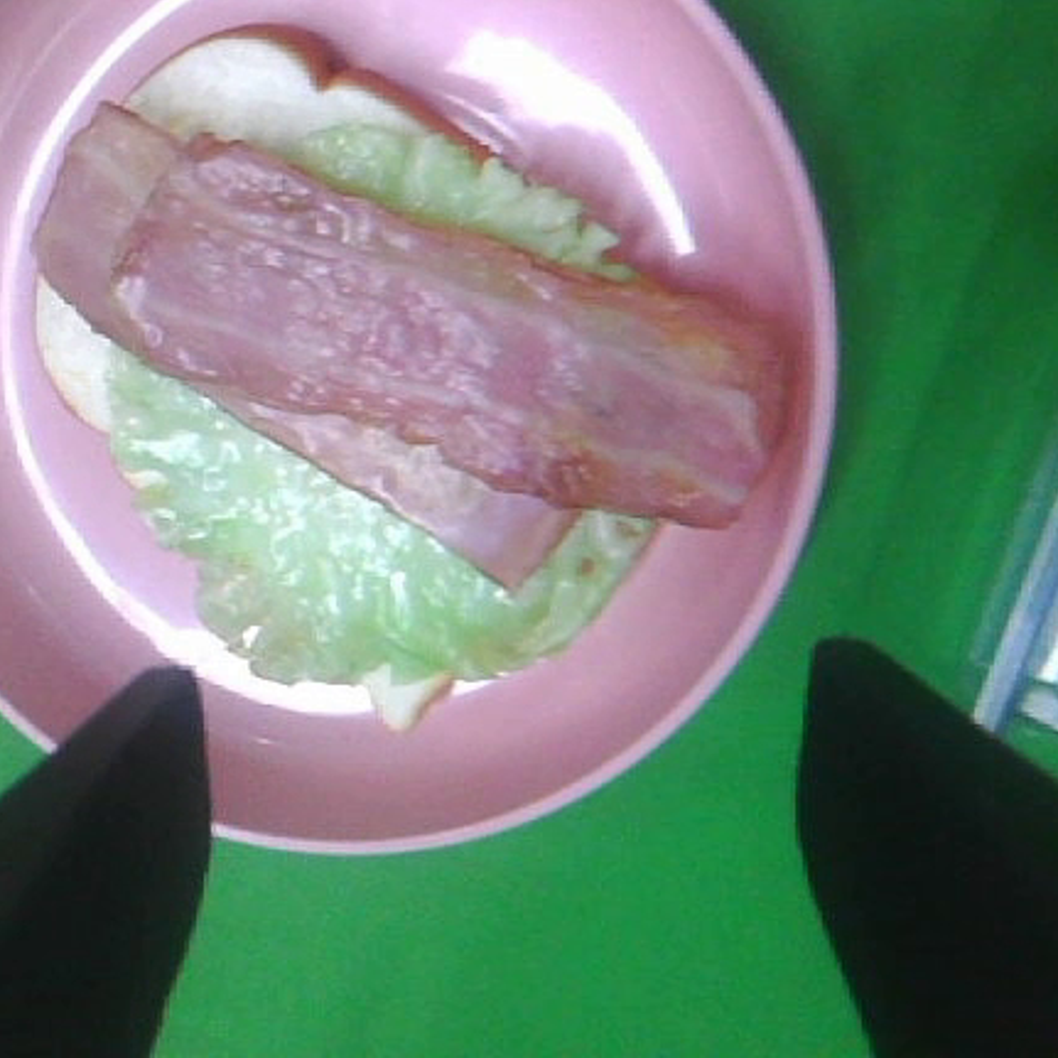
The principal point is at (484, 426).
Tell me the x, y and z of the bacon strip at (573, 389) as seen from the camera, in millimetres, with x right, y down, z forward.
(17, -7, 238)
